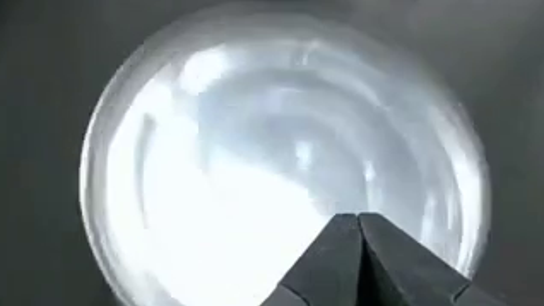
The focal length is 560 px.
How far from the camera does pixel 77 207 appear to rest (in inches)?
5.78

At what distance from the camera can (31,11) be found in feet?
0.58

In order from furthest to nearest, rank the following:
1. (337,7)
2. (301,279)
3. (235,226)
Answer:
(337,7) > (235,226) > (301,279)

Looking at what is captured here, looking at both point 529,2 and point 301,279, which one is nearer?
point 301,279

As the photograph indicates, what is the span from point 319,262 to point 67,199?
90 mm

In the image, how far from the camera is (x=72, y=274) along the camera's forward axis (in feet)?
0.46

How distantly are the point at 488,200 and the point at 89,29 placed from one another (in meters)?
0.14

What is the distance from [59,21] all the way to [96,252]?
79mm

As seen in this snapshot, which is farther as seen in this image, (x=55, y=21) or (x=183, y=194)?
(x=55, y=21)

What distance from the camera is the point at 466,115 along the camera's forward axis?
183 mm

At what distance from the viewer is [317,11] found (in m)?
0.20

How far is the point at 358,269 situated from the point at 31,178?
0.336 feet

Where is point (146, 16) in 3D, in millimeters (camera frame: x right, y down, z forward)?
(-41, -45, 183)

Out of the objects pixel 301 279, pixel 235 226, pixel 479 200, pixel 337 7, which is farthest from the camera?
pixel 337 7

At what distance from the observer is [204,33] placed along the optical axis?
175 mm

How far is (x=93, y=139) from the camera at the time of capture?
15.4 cm

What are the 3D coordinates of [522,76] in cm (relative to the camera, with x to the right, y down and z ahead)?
(9.2, -2.8, 19.7)

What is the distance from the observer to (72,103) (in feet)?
0.53

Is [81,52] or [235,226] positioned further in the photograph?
[81,52]

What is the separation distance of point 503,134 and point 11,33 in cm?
16.0

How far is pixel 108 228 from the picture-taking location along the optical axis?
0.14 metres

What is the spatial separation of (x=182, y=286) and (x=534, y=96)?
0.458 ft

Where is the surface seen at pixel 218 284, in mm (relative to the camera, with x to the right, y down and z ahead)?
(-13, 31, 134)
